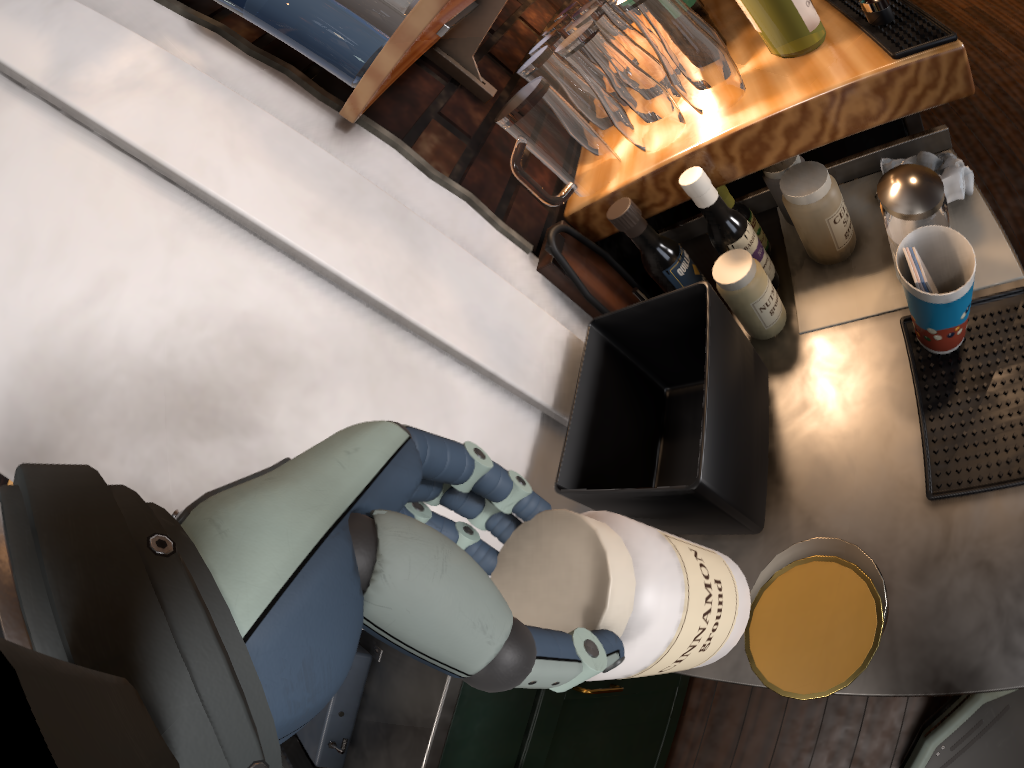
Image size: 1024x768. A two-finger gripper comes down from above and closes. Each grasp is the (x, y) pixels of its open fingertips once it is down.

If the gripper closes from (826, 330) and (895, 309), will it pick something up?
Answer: No

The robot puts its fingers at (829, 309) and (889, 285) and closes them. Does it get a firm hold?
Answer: No

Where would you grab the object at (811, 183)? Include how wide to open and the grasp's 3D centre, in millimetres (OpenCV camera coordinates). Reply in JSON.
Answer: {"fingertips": [[782, 215], [846, 187]], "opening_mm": 90, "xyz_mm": [348, -210, 397]}

